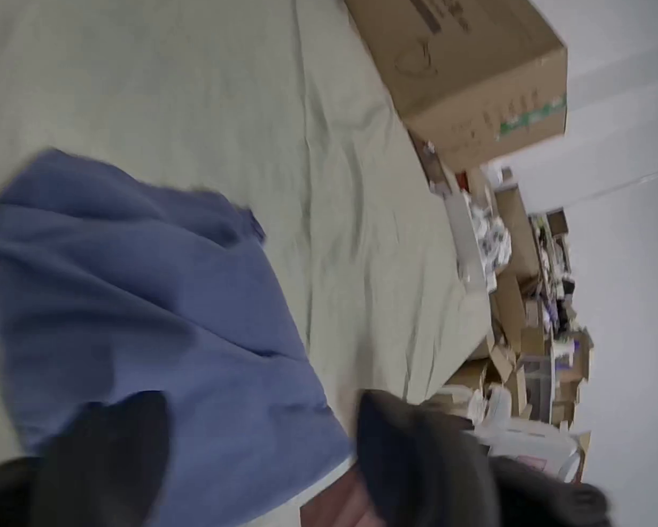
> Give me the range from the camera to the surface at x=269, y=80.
334 millimeters
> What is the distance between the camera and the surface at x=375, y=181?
483 millimeters
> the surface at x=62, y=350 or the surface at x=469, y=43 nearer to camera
The surface at x=62, y=350
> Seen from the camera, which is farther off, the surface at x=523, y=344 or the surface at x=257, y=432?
The surface at x=523, y=344
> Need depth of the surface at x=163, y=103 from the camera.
210 millimeters
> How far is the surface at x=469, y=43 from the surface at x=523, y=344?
1498 millimeters
